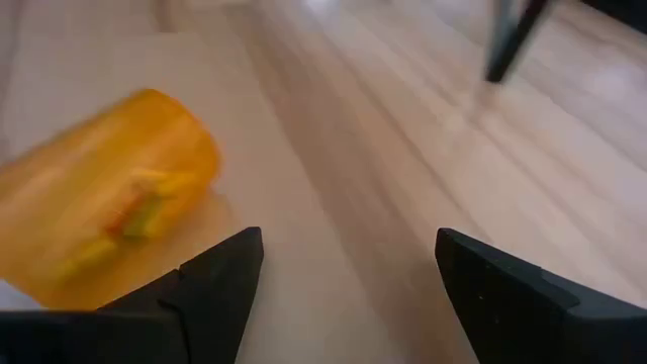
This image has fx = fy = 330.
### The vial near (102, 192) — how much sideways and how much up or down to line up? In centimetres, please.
7 centimetres left, 2 centimetres up

